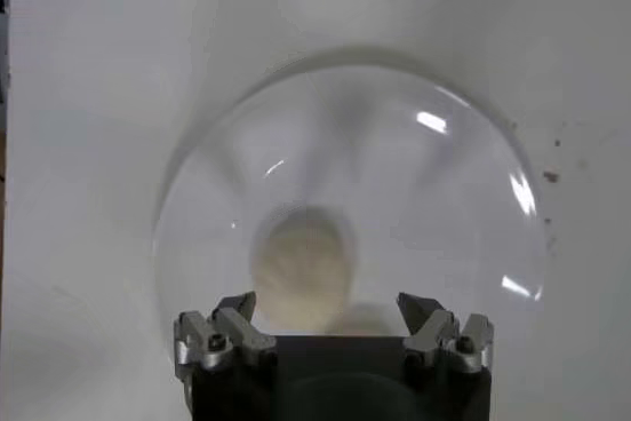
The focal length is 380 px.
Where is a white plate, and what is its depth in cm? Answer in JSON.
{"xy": [356, 141], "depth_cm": 30.1}
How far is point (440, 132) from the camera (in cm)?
30.0
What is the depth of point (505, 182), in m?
0.303
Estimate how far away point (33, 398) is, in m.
0.306
